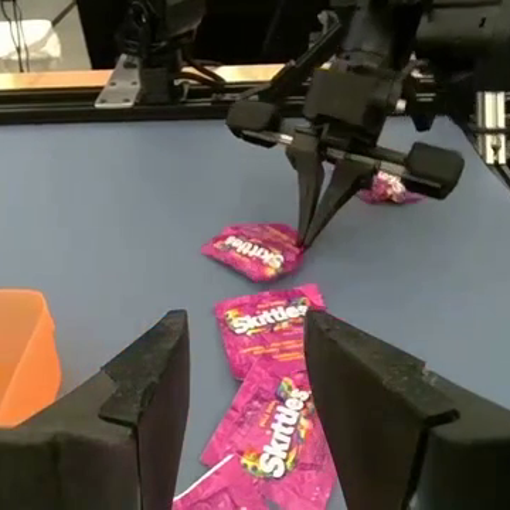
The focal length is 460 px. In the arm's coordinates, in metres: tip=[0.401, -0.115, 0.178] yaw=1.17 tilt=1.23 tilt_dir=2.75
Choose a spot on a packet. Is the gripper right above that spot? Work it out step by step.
Packet: pixel (252, 251)
Where the gripper would land: below the picture
Offset right in the picture ≈ 0.025 m
Offset up in the picture ≈ 0.230 m
Picture right, in the arm's axes = (cos(yaw), sin(yaw)) = (cos(1.17), sin(1.17)) = (0.390, 0.921)
Picture up, in the arm's axes = (-sin(yaw), cos(yaw)) = (-0.921, 0.390)
Move = offset right × picture right + offset up × picture up = 0.025 × (0.390, 0.921) + 0.230 × (-0.921, 0.390) = (-0.202, 0.113) m
Goal = tip + move = (0.401, -0.115) + (-0.202, 0.113) = (0.199, -0.002) m
Distance to move = √((-0.202)² + 0.113²) = 0.231 m
Lined up (within 0.02 m)? 0.231 ≥ 0.02, so no
